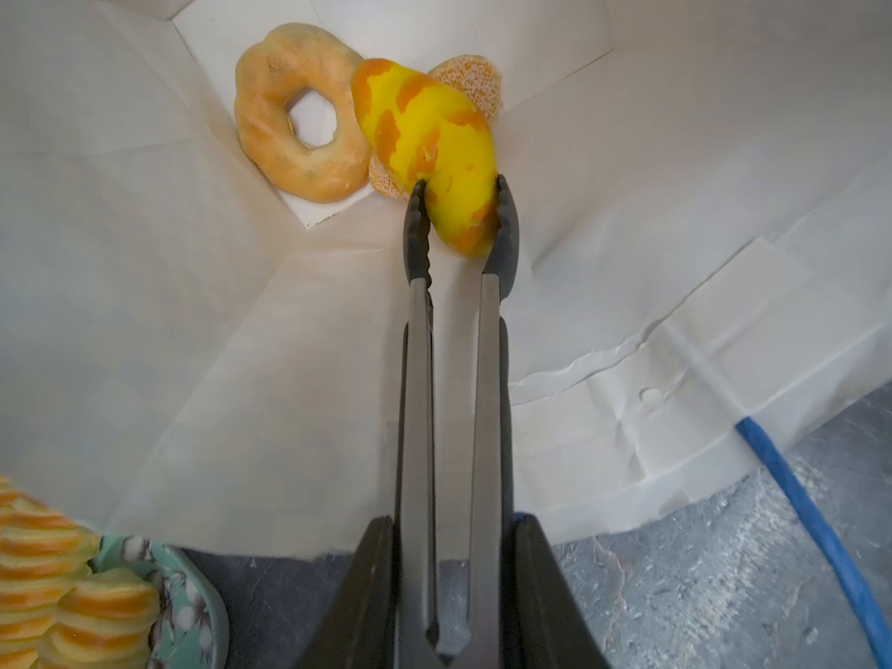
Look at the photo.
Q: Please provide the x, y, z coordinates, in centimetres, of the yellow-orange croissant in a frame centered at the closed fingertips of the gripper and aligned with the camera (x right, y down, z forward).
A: (-0.8, -12.3, 6.8)
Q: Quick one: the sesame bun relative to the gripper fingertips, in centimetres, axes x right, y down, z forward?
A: (1.5, -19.4, 14.0)
